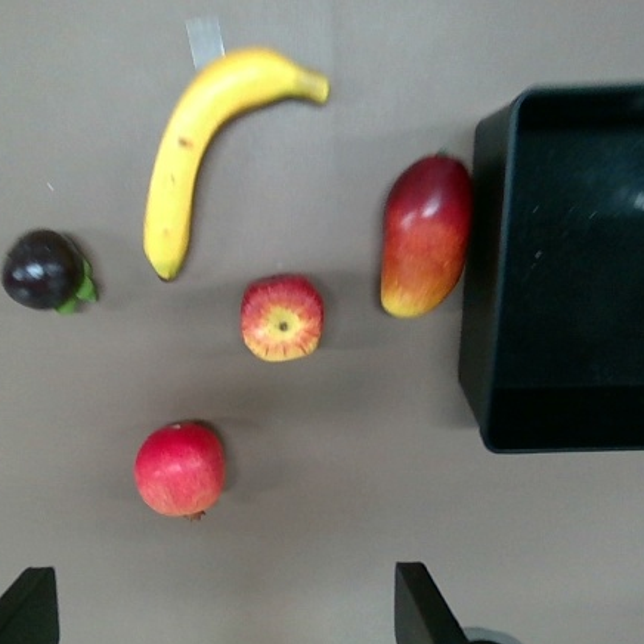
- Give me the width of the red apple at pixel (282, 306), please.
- 6.0 cm or so.
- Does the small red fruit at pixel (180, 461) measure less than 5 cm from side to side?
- No.
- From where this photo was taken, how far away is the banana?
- Looks like 39.3 cm.
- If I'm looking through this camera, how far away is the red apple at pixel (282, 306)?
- 41.6 cm.
